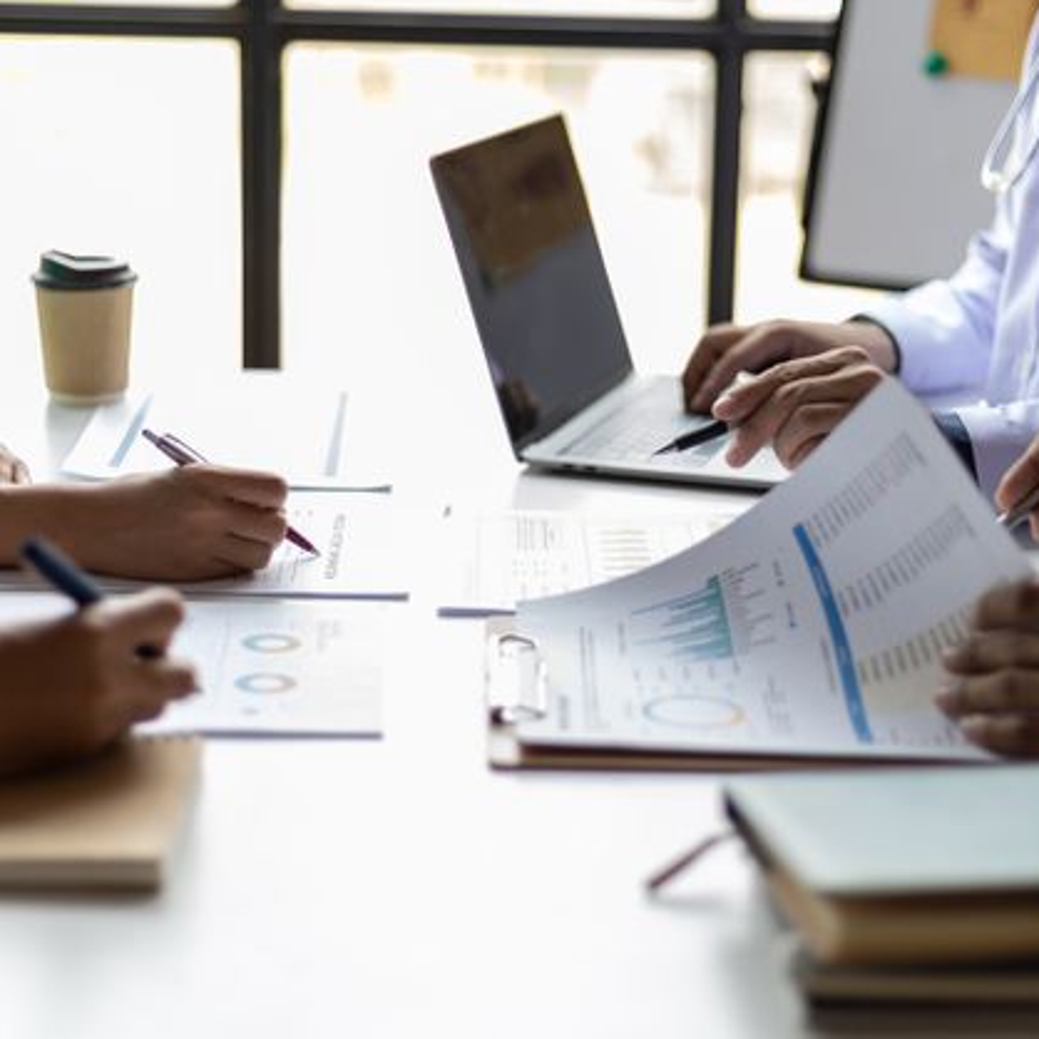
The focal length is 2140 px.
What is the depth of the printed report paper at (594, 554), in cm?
157.5
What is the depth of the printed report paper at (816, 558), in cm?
125.4
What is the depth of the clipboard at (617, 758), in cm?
116.7
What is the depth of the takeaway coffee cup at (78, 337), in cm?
199.8
